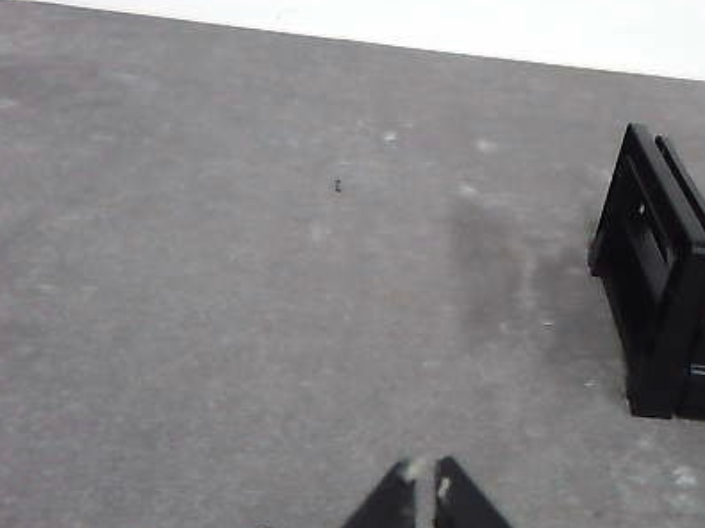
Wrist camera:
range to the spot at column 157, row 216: 424 millimeters
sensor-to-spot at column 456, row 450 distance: 292 millimeters
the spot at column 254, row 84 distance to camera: 602 millimeters
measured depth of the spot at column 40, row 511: 258 millimeters
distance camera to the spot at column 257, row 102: 574 millimeters
